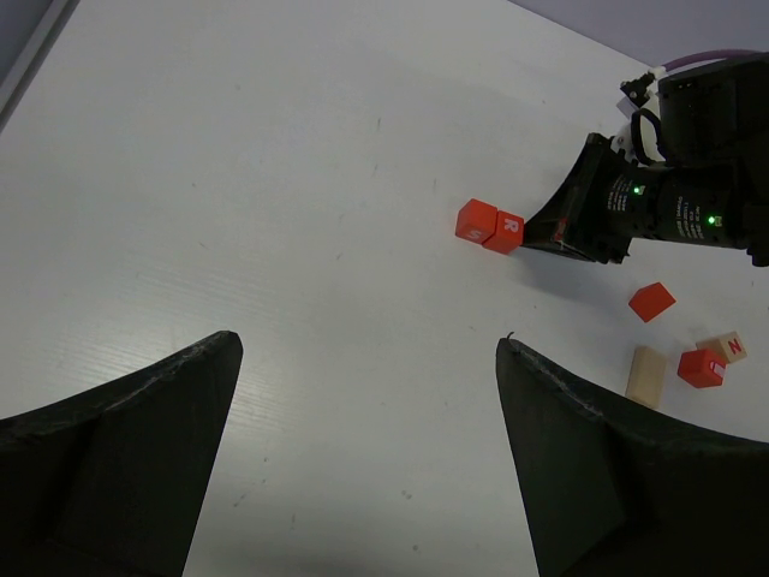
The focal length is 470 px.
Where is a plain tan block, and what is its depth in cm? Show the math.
Pixel: (650, 363)
Edges: (629, 373), (662, 380)
Span in the image = √((662 − 629)² + (380 − 373)²) = 34 px
True span ≈ 3.6 cm
Distance = focal length × true span / span in the image = 470 × 3.6 / 34 = 49.8 cm
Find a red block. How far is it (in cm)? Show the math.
Pixel: (701, 367)
Edges: (702, 350), (702, 387)
Span in the image = 387 − 350 = 37 px
True span ≈ 4.0 cm
Distance = focal length × true span / span in the image = 470 × 4.0 / 37 = 50.8 cm
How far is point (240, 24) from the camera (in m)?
0.473
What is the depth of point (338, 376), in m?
0.397
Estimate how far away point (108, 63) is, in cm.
41.9
